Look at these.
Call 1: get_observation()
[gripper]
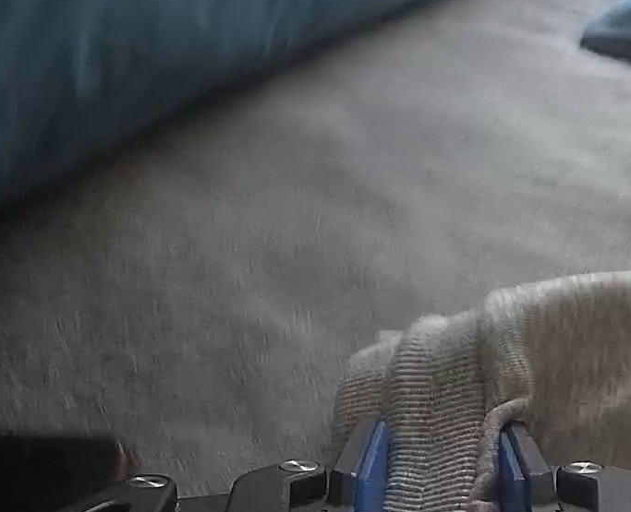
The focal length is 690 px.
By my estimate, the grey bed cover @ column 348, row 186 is 314 mm from the camera.
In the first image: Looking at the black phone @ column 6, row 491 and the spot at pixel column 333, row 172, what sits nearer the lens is the black phone @ column 6, row 491.
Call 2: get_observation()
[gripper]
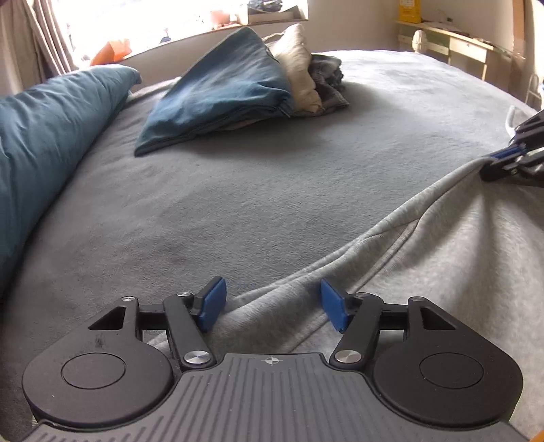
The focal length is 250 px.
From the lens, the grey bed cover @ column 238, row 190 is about 241 mm away.
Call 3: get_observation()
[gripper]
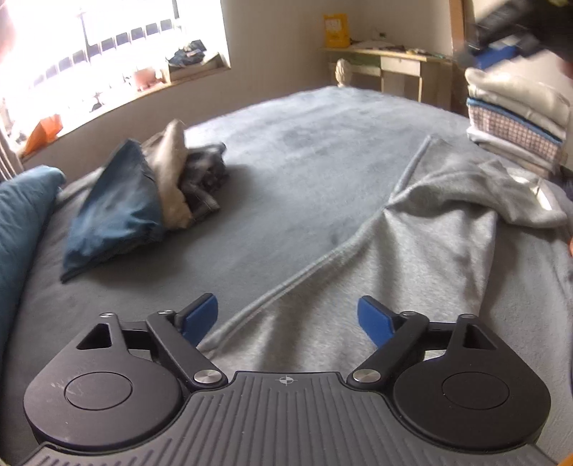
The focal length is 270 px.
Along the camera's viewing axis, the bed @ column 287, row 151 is 587 mm out.
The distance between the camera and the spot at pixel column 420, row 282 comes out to 283 mm.
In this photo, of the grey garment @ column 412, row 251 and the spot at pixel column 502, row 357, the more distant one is the grey garment @ column 412, row 251.
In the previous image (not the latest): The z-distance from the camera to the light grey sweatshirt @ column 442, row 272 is 130 mm.
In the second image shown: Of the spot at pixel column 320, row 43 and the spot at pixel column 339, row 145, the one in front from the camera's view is the spot at pixel column 339, row 145.
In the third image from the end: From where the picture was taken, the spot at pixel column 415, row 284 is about 260 mm away.
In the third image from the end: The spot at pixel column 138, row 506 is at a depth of 90 mm.
